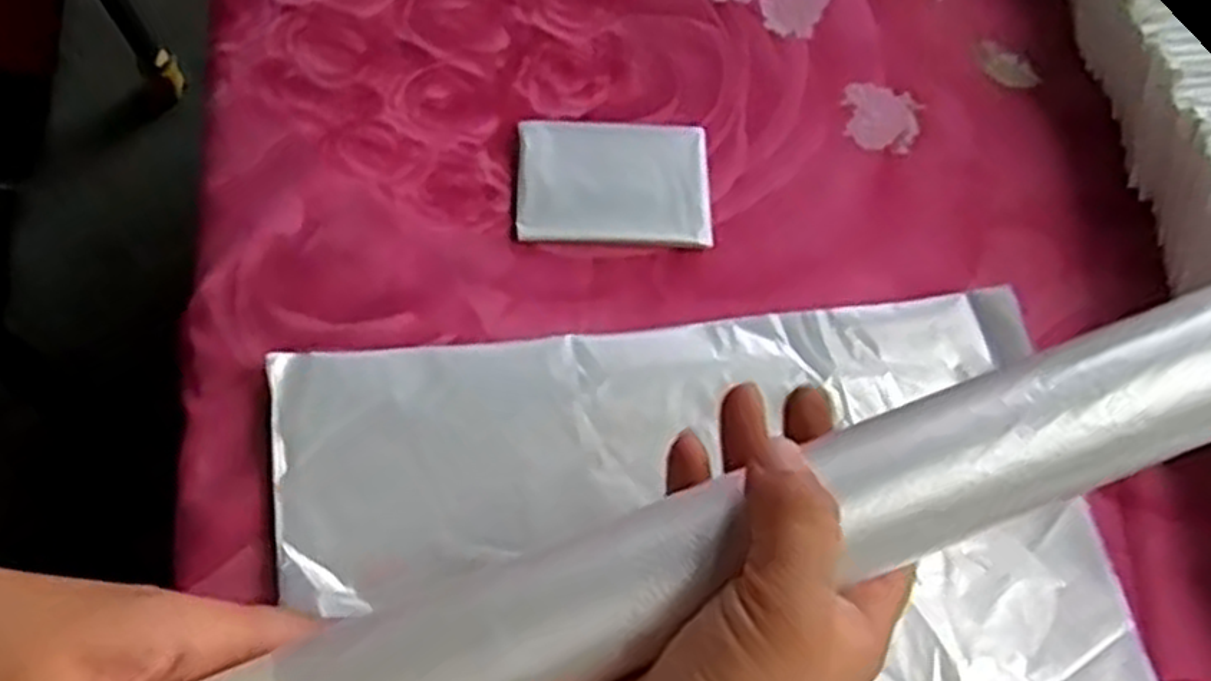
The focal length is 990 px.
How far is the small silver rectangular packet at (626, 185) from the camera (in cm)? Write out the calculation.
Edge pixels: (515, 181), (710, 187)
Real size ≈ 8.9 cm
Size in the image = √((710 − 515)² + (187 − 181)²) = 195 px
Depth = focal length × real size / size in the image = 990 × 8.9 / 195 = 45.2 cm
